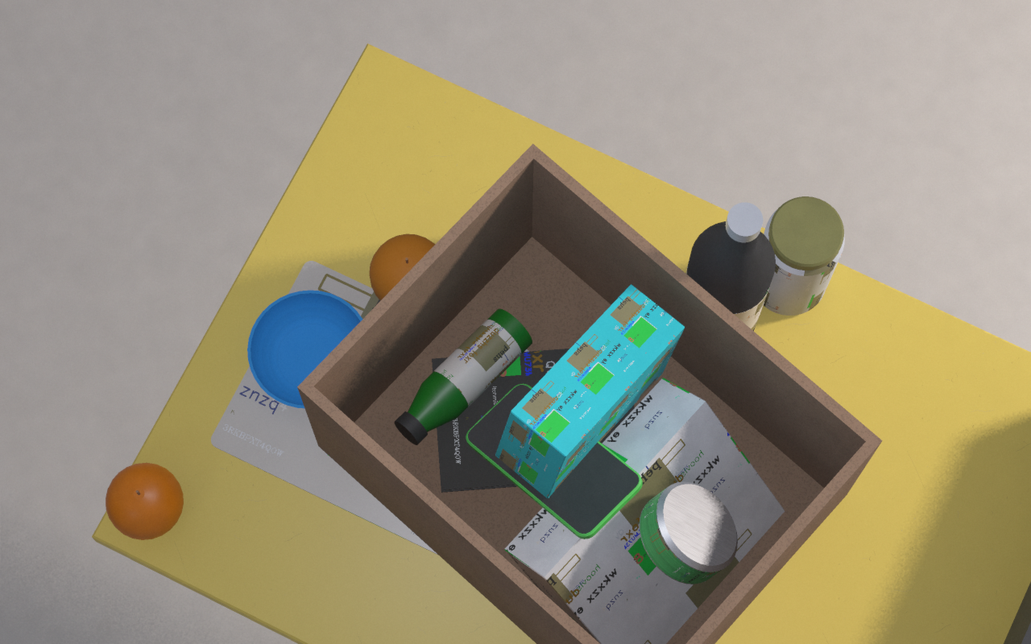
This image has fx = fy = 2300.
Tell me how far it is between the bottle at column 465, row 375 and the box at column 588, row 390. [m] 0.18 m
Is the jar at column 802, row 253 nearer than 1 m to the camera or not? Answer yes or no. no
Looking at this photo, what's the depth of the bottle at column 465, row 375? [m] 2.09 m
